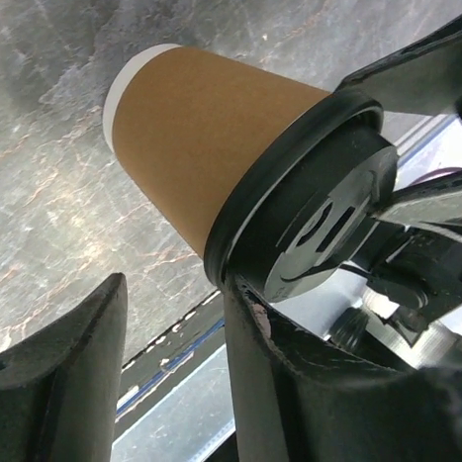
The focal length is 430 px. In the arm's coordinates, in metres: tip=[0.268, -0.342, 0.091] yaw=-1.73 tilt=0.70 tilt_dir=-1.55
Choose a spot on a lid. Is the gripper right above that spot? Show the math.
Lid: at (307, 215)
Spot straight below the gripper: (59, 172)
Gap right in the image ≈ 0.030 m
Gap up in the image ≈ 0.032 m (measured in the arm's xy plane; from this camera angle, the point appears below the landing spot)
Image right, in the arm's axes = (cos(yaw), sin(yaw)) = (cos(-1.73), sin(-1.73)) = (-0.159, -0.987)
Image up, in the arm's axes = (-sin(yaw), cos(yaw)) = (0.987, -0.159)
Move = gap right * image right + gap up * image up = 0.030 * (-0.159, -0.987) + 0.032 * (0.987, -0.159) = (0.027, -0.035) m
New position = tip + move = (0.268, -0.342) + (0.027, -0.035) = (0.295, -0.377) m
Distance to move = sqrt(0.027^2 + (-0.035)^2) = 0.044 m
Lined up (within 0.02 m)? 0.044 >= 0.02, so no
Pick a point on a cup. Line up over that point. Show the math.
Cup: at (193, 150)
Spot straight below the gripper: (59, 172)
Gap right in the image ≈ 0.023 m
Gap up in the image ≈ 0.035 m
Image right, in the arm's axes = (cos(yaw), sin(yaw)) = (cos(-1.73), sin(-1.73)) = (-0.159, -0.987)
Image up, in the arm's axes = (-sin(yaw), cos(yaw)) = (0.987, -0.159)
Move = gap right * image right + gap up * image up = 0.023 * (-0.159, -0.987) + 0.035 * (0.987, -0.159) = (0.031, -0.028) m
New position = tip + move = (0.268, -0.342) + (0.031, -0.028) = (0.299, -0.370) m
Distance to move = sqrt(0.031^2 + (-0.028)^2) = 0.042 m
Lined up already (within 0.02 m)? 0.042 >= 0.02, so no
